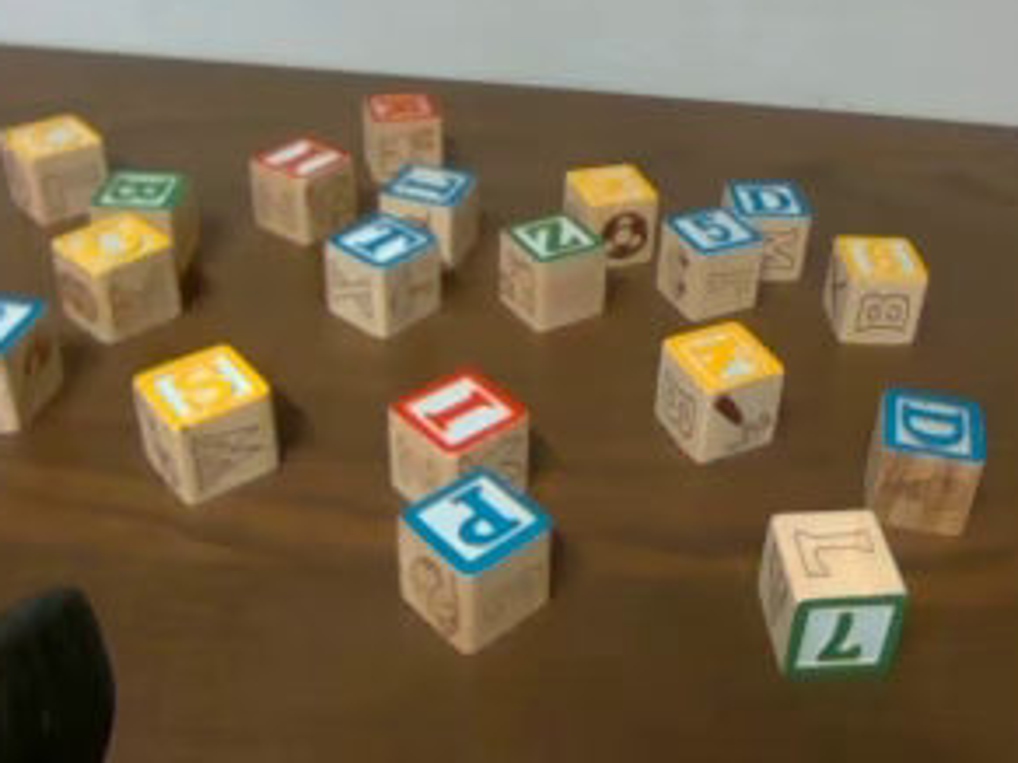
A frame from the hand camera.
### If the photo is rotated 180 degrees, on which side of the block near column 474, row 526 does the blue-printed cube near column 932, row 435 appear, right or left?
left

### After a 180-degree roll of the camera about its lens axis, is the block near column 474, row 526 pictured to the left or right of the blue-printed cube near column 932, row 435?
right

